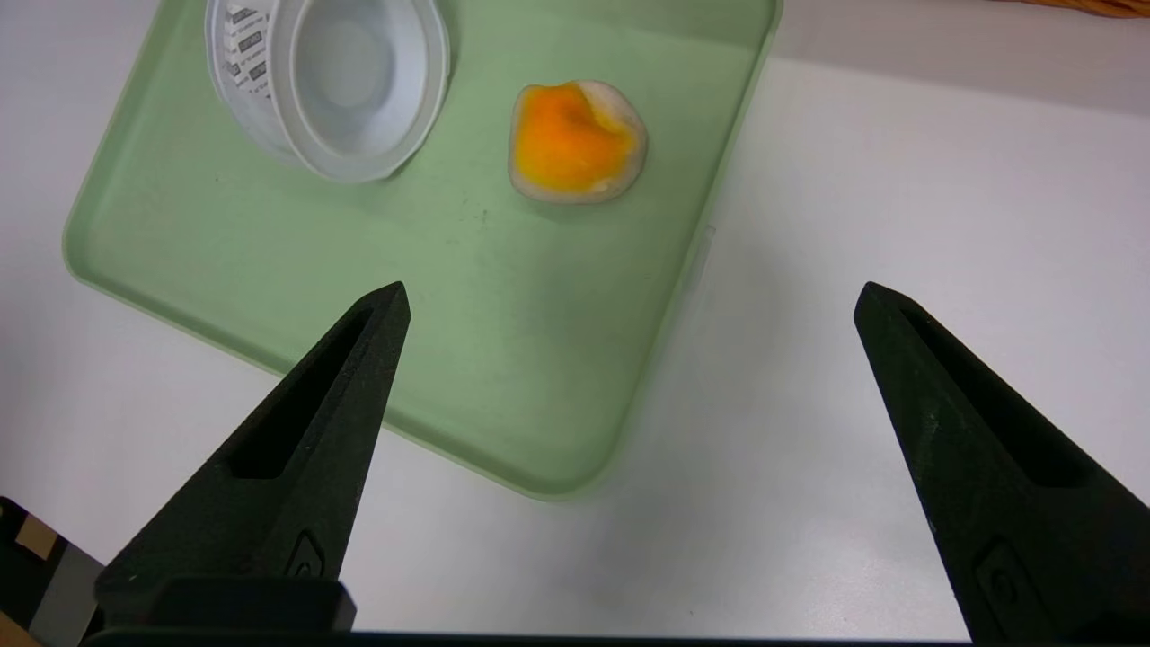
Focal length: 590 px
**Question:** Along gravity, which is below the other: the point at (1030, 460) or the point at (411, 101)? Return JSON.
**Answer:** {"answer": "point at (411, 101)"}

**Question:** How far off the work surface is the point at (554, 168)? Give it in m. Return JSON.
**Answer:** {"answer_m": 0.039}

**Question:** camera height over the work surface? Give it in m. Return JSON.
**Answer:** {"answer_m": 0.258}

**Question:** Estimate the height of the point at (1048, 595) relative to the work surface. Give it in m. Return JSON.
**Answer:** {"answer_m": 0.179}

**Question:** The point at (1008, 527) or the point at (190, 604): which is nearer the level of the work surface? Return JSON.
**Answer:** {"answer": "point at (1008, 527)"}

